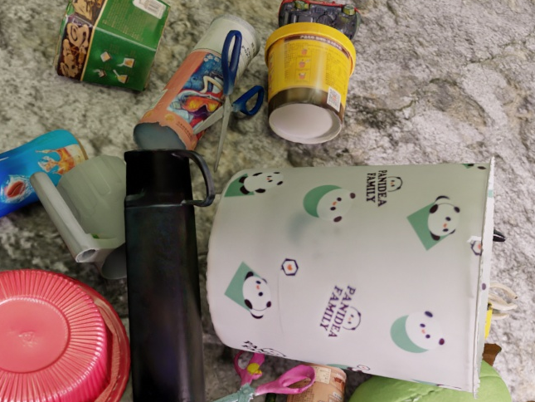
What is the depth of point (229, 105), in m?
0.913
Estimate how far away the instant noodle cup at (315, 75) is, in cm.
97.2
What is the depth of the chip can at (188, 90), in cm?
92.8
